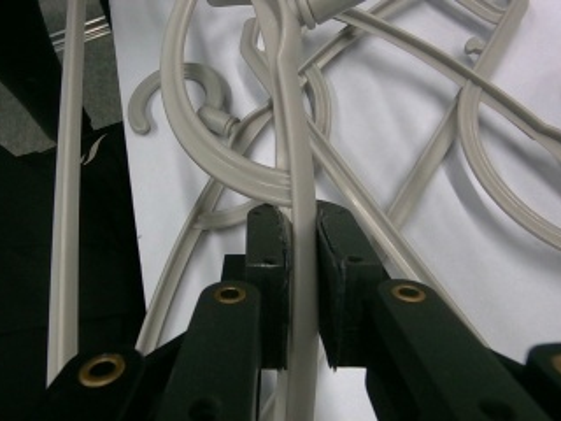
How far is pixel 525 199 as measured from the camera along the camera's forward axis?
0.639 ft

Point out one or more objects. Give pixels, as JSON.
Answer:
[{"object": "smooth grey plastic clothes hanger", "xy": [295, 132]}]

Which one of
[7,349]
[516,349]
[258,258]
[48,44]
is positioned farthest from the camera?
[48,44]

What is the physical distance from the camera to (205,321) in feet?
0.207

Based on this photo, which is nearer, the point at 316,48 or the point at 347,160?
the point at 347,160

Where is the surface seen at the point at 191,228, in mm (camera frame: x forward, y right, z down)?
(205, -48, 10)

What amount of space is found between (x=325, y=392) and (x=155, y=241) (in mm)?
117

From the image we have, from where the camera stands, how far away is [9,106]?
123.7cm

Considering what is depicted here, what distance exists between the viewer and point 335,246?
82 mm

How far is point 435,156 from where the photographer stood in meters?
0.204

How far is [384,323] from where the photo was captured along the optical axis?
0.066 m

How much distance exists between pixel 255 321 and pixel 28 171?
11.66 inches

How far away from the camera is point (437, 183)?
204mm

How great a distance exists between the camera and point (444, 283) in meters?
0.184

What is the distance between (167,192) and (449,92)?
0.174 metres

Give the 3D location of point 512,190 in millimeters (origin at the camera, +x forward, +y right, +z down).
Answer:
(197, 117, -10)

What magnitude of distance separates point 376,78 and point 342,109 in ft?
0.099

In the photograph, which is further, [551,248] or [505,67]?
[505,67]
